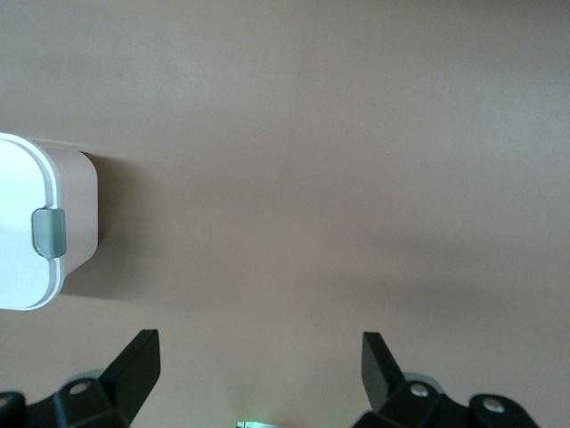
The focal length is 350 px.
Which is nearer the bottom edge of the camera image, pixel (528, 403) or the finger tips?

Pixel (528, 403) is nearer the bottom of the camera image than the finger tips.

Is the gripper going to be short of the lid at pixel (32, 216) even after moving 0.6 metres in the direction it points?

No.

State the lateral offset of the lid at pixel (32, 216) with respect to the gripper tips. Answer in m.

Looks like 0.31 metres to the left.

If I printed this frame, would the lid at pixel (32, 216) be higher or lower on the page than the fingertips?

In the frame, the lid at pixel (32, 216) appears higher than the fingertips.

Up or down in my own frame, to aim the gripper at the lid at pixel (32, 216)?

It's up.

